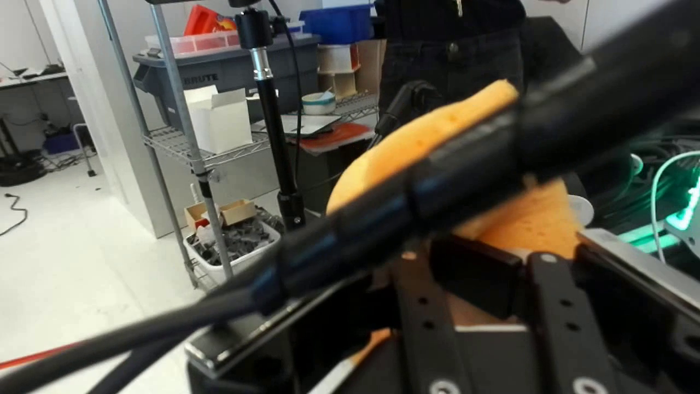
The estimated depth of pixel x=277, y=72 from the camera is 143.1 centimeters.
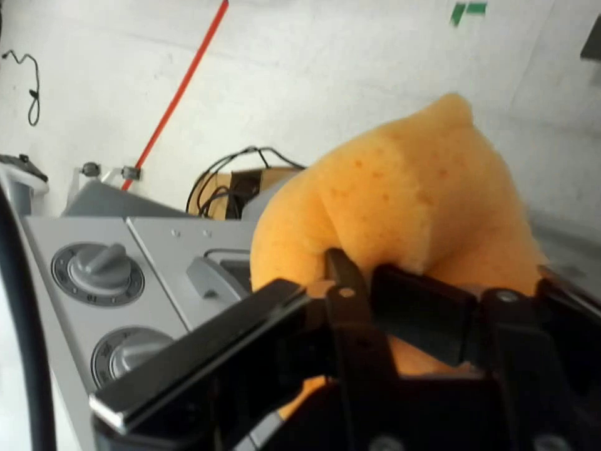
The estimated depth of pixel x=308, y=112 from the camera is 127.6 centimeters.
